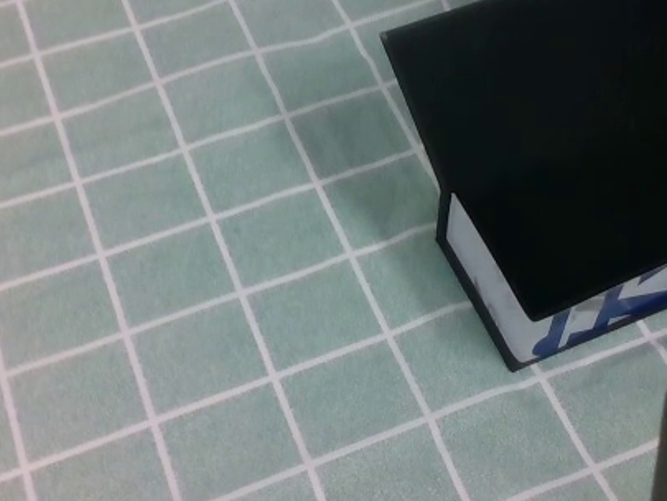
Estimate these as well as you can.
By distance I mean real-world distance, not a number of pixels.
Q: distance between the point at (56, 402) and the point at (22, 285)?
55 millimeters
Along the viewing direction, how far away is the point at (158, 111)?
451 millimeters
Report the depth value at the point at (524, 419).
368 millimeters
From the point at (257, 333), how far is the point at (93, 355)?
63 millimeters
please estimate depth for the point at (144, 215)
421 millimeters
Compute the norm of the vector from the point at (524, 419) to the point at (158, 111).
211 millimeters
